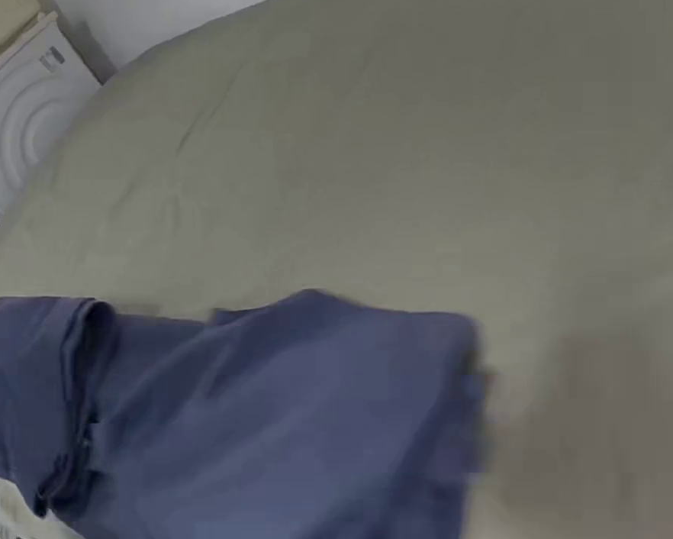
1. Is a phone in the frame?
nope
